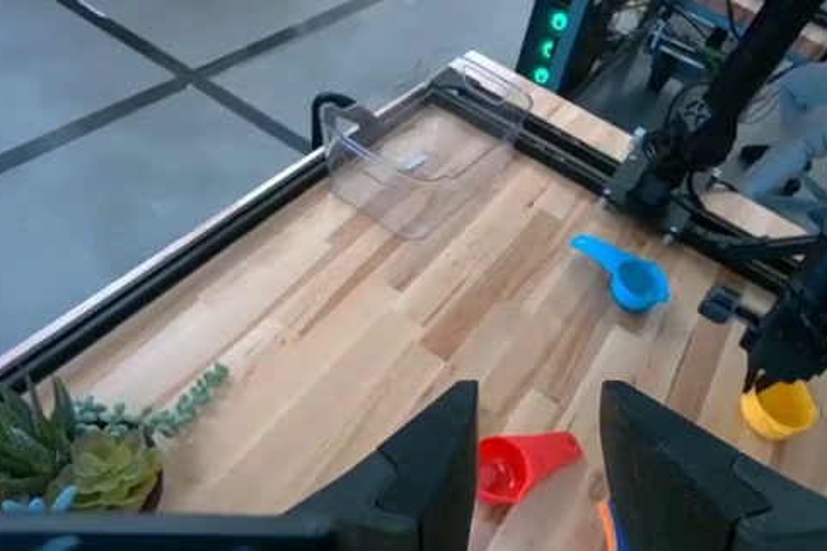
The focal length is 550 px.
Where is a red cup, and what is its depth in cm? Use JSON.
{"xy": [520, 459], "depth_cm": 51.4}
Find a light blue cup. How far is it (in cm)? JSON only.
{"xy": [638, 280], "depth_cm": 69.1}
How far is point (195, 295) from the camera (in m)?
0.563
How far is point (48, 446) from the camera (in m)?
0.375
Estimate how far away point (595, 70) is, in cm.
250.2
